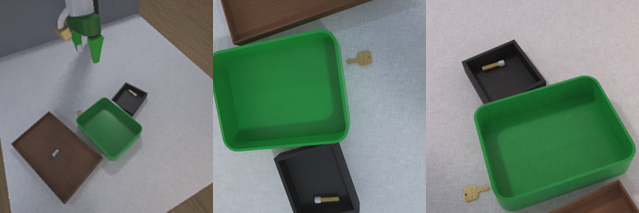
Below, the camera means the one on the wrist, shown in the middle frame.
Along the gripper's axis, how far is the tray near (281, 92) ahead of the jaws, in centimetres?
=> 29.8 cm
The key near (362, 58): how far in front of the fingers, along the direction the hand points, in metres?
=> 0.273 m
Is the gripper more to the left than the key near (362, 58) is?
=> yes
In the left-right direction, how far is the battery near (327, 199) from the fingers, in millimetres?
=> right by 25 mm
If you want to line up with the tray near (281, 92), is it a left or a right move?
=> left
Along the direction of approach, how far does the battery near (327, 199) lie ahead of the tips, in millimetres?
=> 243 mm
